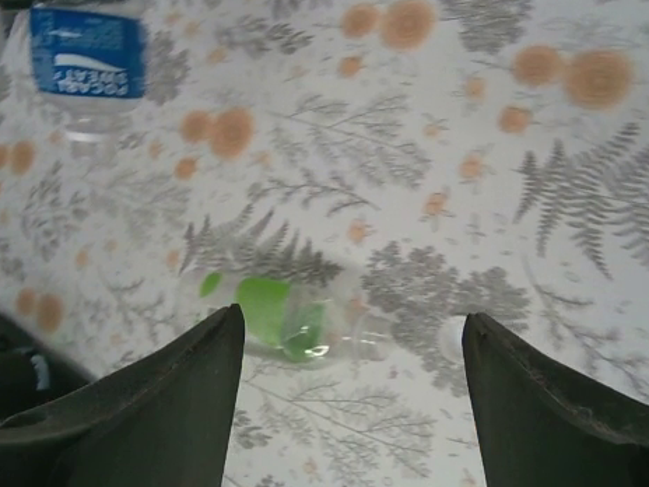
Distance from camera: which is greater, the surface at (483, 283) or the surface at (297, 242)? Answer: the surface at (297, 242)
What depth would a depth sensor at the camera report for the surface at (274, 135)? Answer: about 46.1 cm
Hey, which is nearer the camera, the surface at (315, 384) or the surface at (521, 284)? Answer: the surface at (521, 284)
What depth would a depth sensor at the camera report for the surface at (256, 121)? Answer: about 47.2 cm
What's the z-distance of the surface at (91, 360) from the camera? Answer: about 52.7 cm
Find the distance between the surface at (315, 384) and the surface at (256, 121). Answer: about 22.3 cm
